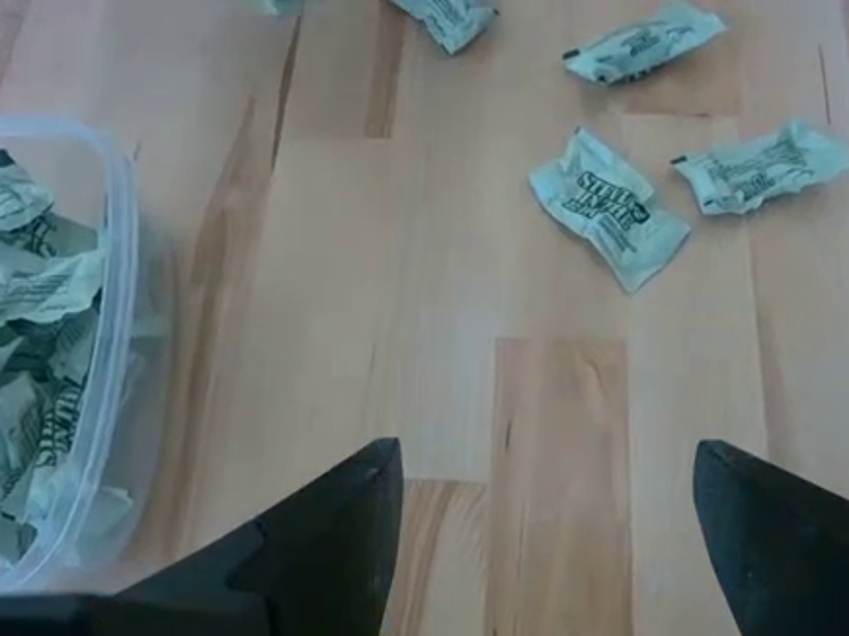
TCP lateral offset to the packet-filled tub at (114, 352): 113 millimetres to the left
